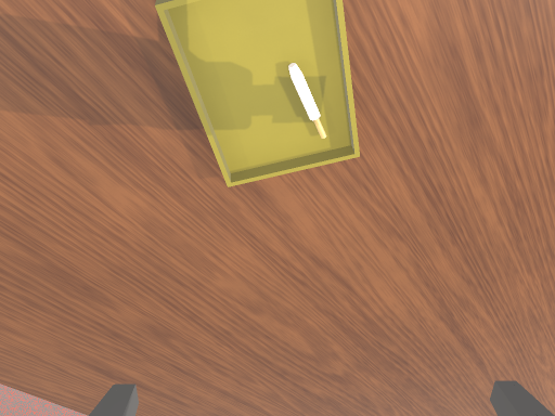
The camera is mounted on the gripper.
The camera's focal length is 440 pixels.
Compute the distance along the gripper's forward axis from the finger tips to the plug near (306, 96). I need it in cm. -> In the pointing direction, the distance still to close between the jaws and the plug near (306, 96) is 21 cm.
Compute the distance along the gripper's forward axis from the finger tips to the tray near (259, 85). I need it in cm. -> In the pointing direction, the distance still to close between the jaws and the tray near (259, 85) is 21 cm.
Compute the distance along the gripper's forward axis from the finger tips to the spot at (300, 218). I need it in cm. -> In the pointing direction, the distance still to close between the jaws and the spot at (300, 218) is 26 cm.
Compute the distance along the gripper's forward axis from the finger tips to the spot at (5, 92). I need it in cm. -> In the pointing direction, the distance still to close between the jaws and the spot at (5, 92) is 20 cm.
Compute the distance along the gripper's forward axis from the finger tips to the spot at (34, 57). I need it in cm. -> In the pointing direction, the distance still to close between the jaws and the spot at (34, 57) is 20 cm.
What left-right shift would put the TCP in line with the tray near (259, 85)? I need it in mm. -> Seen from the wrist camera, the tray near (259, 85) is offset from the fingertips by 15 mm left.
